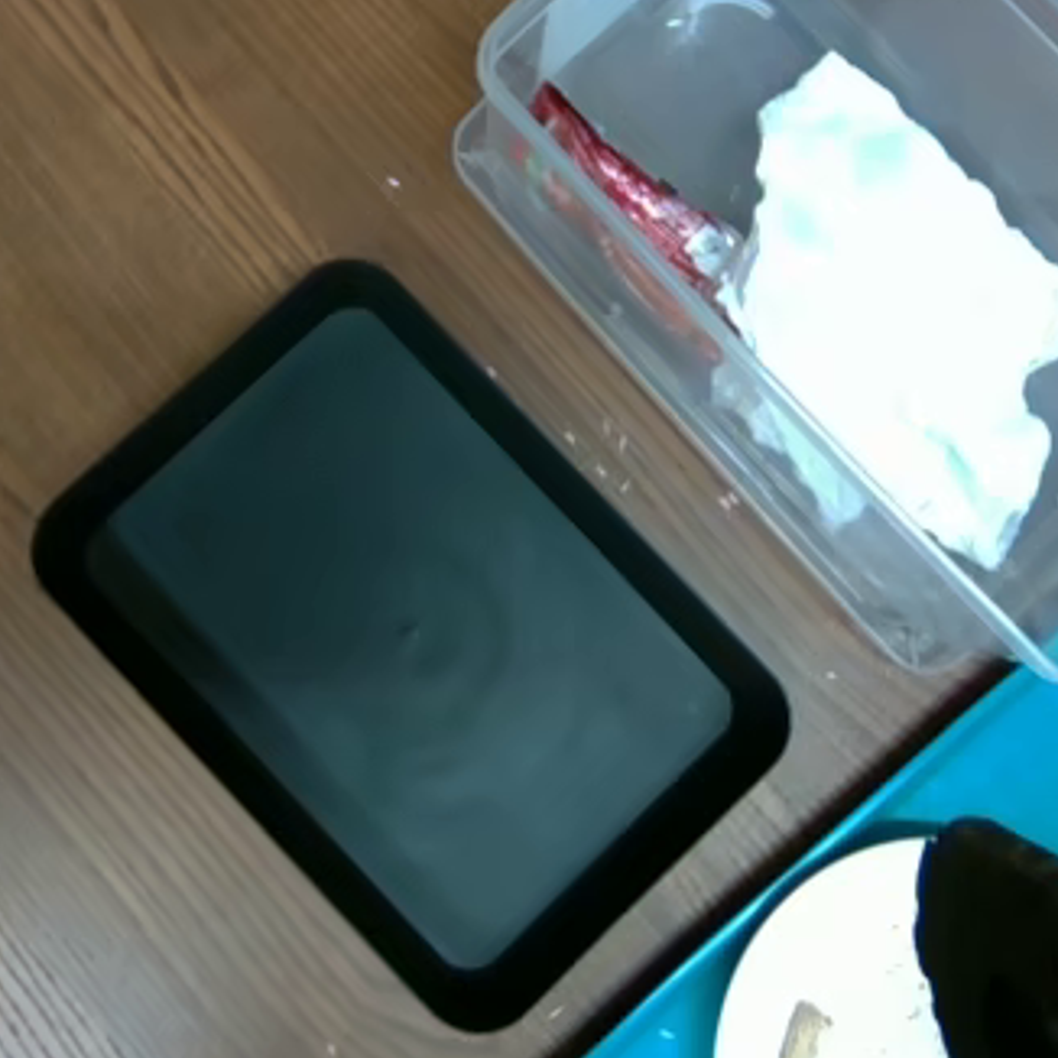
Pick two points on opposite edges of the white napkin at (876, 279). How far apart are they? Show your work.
Physical span ≈ 17.4 cm
Opposite edges: (760, 163), (1047, 450)
Span in pixels = √((1047 - 760)² + (450 - 163)²) = 406 px
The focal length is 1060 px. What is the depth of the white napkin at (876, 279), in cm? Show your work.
Depth = focal length × physical span / span in pixels = 1060 × 17.4 / 406 = 45.4 cm
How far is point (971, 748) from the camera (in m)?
0.455
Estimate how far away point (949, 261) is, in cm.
45.1
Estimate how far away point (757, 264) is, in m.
0.427
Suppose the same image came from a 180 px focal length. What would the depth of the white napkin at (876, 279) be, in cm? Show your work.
Depth = focal length × physical span / span in pixels = 180 × 17.4 / 406 = 7.7 cm
